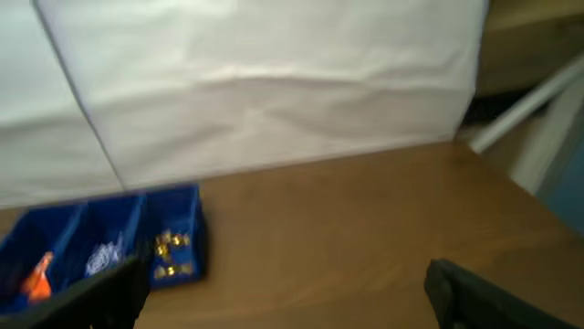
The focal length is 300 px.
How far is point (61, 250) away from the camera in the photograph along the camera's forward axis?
42.6 centimetres

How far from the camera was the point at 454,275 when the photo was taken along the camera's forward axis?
0.272ft

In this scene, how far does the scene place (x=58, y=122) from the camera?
1.782 feet

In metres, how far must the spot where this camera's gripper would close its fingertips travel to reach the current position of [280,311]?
0.362

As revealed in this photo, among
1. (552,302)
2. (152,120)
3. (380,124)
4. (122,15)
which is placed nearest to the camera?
(552,302)

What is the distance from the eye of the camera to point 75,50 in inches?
19.20

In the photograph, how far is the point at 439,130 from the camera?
2.357 feet

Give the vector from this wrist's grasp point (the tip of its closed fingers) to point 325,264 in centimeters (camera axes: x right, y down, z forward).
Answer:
(5.5, 12.4, 37.5)

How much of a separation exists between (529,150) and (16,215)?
1.217 meters

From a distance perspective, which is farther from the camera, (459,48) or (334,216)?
(459,48)

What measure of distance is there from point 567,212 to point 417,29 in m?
0.638

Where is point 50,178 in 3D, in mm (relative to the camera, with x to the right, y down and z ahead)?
(-493, 23, 610)

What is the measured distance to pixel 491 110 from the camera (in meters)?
0.708

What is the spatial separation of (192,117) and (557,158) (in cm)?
90.3

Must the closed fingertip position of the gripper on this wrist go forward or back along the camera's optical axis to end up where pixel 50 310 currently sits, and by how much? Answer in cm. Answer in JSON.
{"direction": "back", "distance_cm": 3.6}

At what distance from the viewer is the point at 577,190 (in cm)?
73.9

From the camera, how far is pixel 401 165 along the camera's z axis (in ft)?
2.202

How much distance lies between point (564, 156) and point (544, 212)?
0.337m

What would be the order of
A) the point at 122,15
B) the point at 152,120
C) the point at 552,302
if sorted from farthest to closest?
the point at 152,120, the point at 122,15, the point at 552,302

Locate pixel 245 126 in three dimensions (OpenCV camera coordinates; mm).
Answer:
(-93, -84, 616)

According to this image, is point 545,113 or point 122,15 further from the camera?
point 545,113

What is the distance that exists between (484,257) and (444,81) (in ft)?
1.215

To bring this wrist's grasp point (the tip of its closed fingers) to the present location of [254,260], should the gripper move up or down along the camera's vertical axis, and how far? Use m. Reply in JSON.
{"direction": "down", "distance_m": 0.121}

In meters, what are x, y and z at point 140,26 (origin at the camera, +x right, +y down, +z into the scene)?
(-0.245, -0.230, 0.486)

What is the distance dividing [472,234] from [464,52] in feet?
1.208

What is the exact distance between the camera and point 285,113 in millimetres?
617
